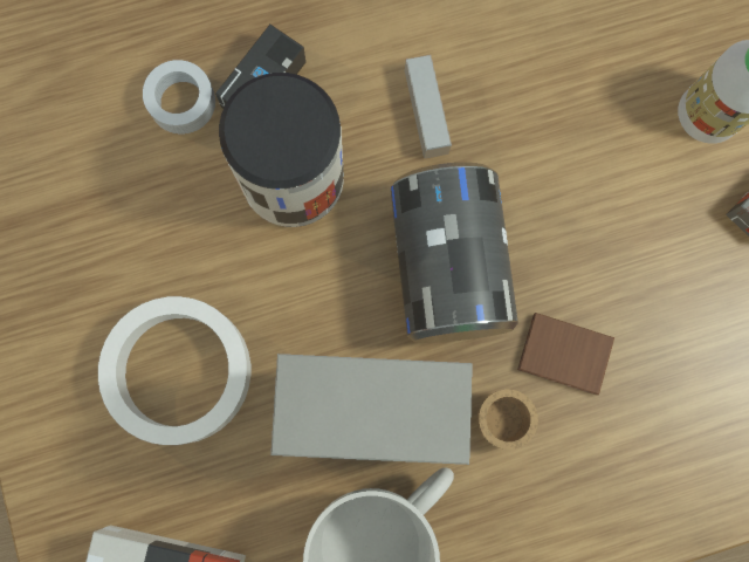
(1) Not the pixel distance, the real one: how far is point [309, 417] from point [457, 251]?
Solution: 15.6 cm
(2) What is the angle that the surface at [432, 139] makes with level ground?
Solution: 1°
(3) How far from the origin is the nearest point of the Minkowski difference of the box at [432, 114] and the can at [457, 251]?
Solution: 2.5 cm
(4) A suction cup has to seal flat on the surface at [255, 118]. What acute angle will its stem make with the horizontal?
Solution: 90°
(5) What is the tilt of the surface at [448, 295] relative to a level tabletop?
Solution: 17°
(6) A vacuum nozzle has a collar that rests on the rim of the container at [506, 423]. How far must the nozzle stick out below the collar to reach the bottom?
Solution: 2.2 cm
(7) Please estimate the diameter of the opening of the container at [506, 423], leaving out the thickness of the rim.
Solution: 3.0 cm
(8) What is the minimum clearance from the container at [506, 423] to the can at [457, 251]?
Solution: 3.8 cm
